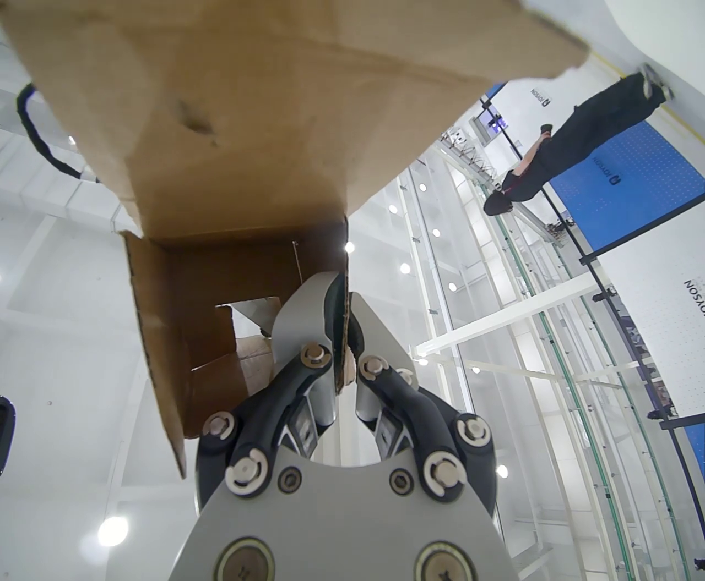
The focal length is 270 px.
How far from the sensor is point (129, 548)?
3.423 meters

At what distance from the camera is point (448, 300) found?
16.547ft

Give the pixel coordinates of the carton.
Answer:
[237, 137]

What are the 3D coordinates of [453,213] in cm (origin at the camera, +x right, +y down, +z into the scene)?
(279.3, -213.9, 663.9)

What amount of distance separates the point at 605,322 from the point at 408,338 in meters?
4.029

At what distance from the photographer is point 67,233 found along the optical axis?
4862mm

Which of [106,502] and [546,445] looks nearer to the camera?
[106,502]

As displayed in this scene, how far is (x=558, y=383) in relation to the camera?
4.799 m

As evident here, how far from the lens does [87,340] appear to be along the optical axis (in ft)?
14.268

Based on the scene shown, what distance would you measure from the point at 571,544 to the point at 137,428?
7334 mm

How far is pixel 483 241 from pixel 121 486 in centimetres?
815.3

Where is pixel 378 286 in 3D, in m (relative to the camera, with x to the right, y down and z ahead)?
(0.675, -0.219, 5.108)

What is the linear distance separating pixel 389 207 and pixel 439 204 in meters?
1.555

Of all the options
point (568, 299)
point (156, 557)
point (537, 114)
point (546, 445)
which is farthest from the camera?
point (546, 445)

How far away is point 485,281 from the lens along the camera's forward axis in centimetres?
551.7

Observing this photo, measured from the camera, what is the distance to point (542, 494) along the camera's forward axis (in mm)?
4237

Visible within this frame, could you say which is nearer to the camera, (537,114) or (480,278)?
(537,114)

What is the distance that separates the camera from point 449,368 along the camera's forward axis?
450.5cm
